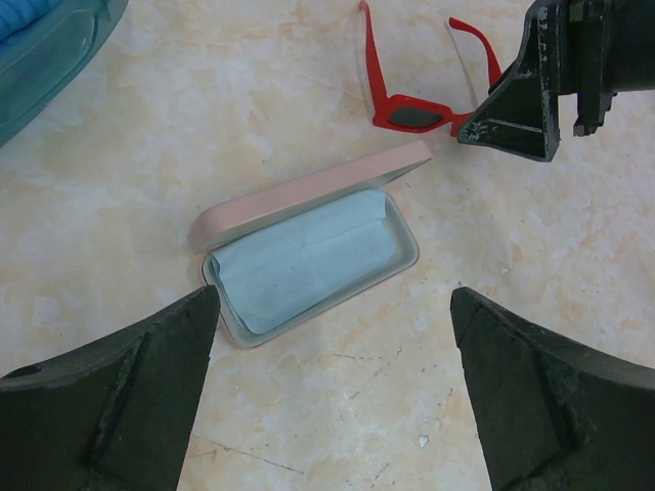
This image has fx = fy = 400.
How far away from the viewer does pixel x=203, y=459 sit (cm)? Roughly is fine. 23
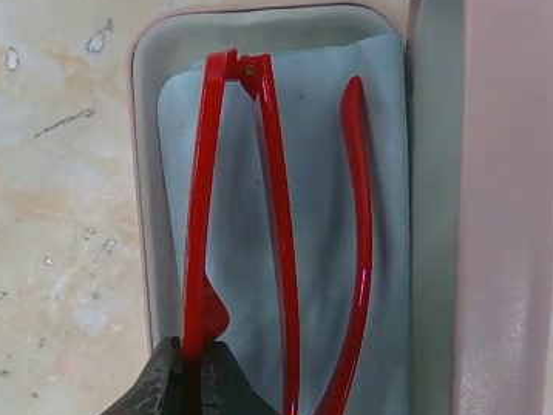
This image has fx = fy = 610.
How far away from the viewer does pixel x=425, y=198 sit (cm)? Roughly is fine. 15
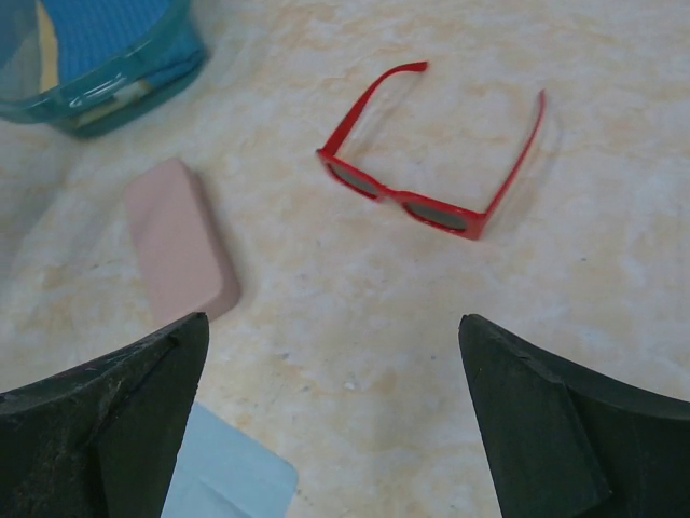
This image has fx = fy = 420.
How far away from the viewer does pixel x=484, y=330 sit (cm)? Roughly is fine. 12
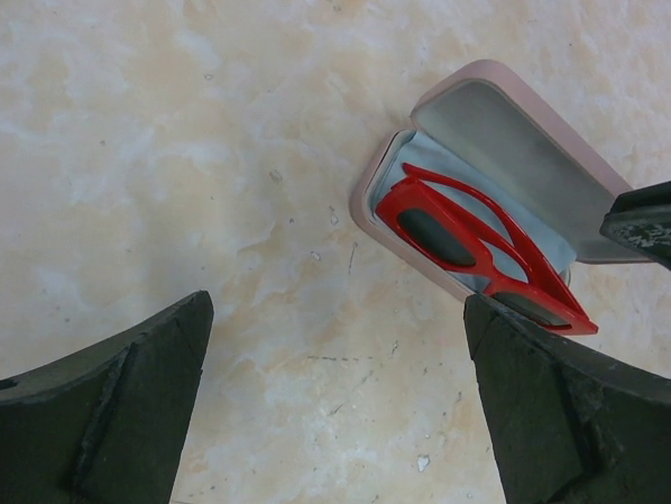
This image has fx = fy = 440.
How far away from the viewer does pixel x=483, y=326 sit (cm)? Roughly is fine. 13
